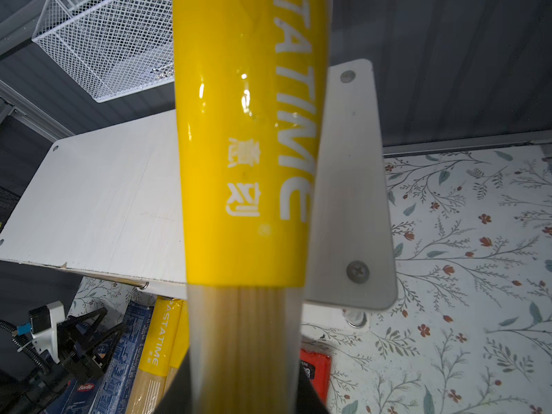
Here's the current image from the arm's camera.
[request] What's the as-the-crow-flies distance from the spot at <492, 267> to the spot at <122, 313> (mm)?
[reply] 798
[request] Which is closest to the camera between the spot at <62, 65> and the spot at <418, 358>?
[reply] spot at <62, 65>
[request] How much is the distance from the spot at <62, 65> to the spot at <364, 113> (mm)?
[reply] 429
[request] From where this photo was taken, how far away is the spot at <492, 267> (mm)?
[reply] 427
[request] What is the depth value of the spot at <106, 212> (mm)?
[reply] 241
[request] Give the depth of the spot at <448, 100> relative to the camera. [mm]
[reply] 447
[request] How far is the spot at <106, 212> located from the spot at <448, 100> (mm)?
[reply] 561
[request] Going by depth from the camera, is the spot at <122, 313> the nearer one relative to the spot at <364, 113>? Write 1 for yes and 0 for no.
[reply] 0
